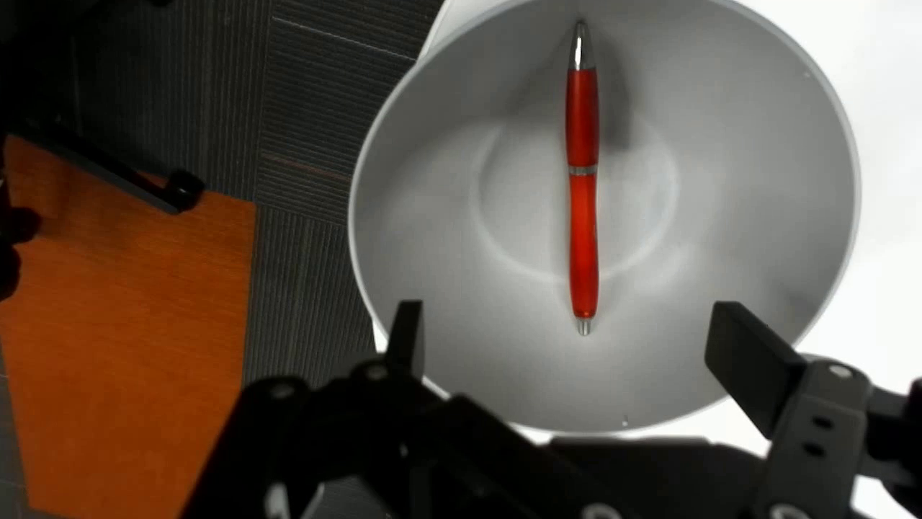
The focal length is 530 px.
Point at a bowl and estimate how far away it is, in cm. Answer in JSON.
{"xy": [728, 164], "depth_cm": 21.7}
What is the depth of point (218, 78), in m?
0.934
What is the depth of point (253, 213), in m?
1.047
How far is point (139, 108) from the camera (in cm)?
97.3
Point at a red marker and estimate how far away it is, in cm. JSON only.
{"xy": [580, 76], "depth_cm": 19.8}
